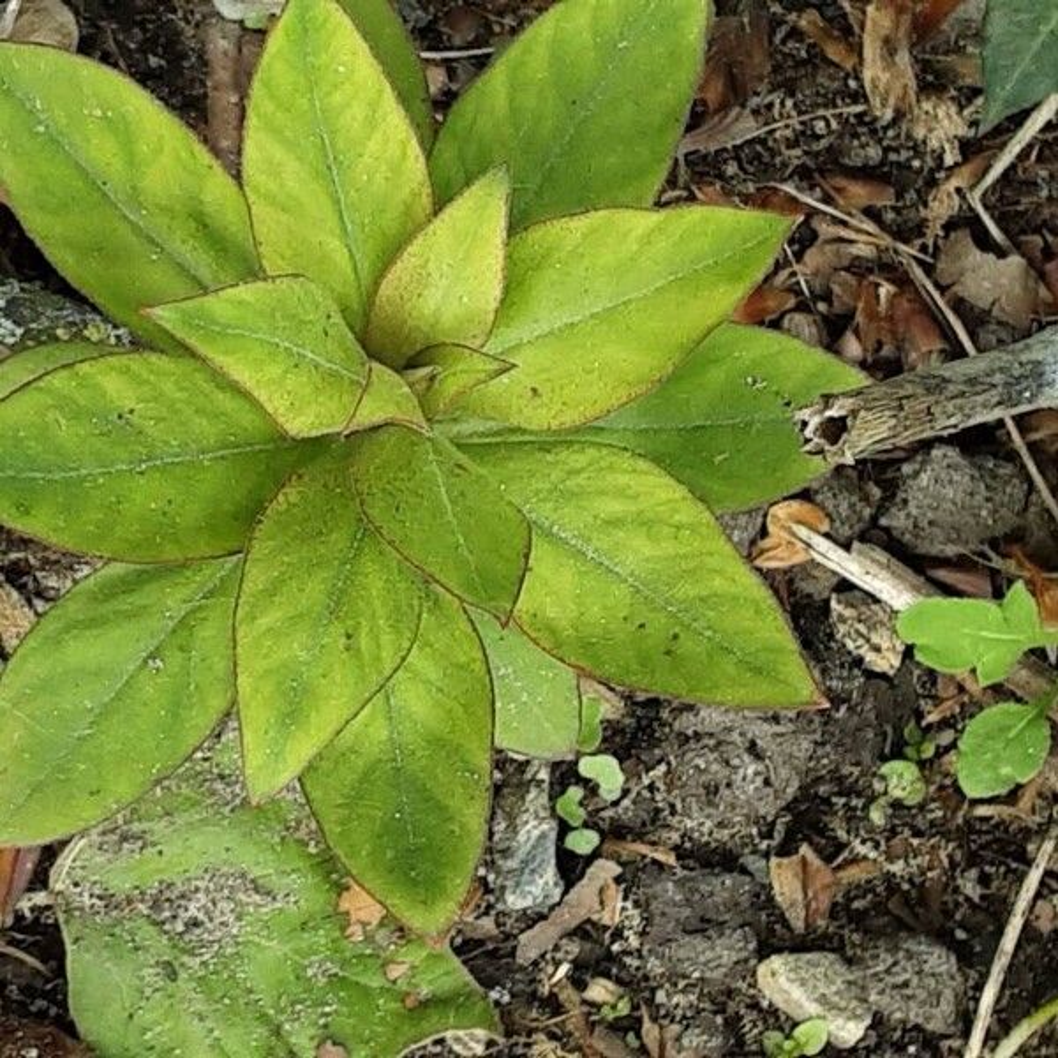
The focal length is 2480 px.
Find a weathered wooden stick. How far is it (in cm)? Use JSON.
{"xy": [905, 595], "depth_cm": 48.0}
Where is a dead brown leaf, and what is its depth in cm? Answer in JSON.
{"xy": [991, 281], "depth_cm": 49.6}
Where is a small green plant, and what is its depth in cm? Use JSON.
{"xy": [993, 662], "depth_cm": 45.7}
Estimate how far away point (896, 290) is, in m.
0.497
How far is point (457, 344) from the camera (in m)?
0.370
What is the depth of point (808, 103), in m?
0.498
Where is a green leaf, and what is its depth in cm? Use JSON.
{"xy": [713, 418], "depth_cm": 40.4}
